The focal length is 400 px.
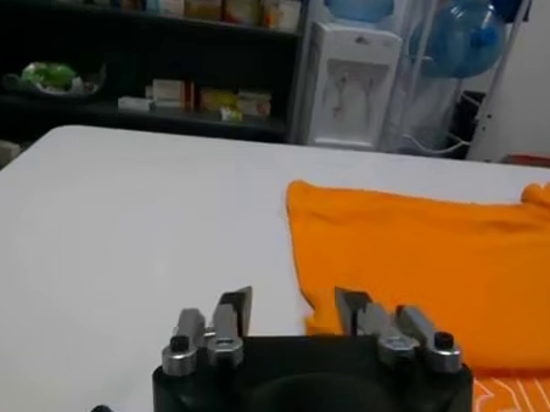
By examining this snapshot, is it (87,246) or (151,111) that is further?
(151,111)

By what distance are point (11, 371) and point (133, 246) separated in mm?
139

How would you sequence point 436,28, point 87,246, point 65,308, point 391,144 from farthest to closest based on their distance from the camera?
point 391,144 > point 436,28 > point 87,246 > point 65,308

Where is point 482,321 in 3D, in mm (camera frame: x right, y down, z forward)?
(167, 93, 319)

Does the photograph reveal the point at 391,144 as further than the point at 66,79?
Yes

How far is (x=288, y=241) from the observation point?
392mm

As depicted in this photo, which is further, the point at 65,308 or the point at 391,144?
the point at 391,144

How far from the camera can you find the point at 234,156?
1.816 ft

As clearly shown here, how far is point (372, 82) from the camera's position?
1505 mm

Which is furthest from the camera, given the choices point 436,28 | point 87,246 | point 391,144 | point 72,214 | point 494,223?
point 391,144

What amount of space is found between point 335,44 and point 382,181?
1033 millimetres

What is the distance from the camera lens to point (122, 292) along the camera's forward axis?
0.308 meters

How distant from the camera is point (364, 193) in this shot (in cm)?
48.2

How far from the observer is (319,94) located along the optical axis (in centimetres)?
151.1

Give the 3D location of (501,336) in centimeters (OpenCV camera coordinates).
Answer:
(17.6, 10.1, 30.8)

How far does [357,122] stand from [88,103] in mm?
1098

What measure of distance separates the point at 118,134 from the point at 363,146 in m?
1.208

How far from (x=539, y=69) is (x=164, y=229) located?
6.868 ft

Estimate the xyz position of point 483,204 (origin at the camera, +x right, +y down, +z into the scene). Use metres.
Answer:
(0.264, -0.002, 0.505)

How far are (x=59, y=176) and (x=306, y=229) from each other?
28.3 cm

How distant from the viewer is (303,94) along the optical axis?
1.649 m

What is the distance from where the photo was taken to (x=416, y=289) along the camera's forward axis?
1.135 feet

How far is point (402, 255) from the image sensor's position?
1.276 ft
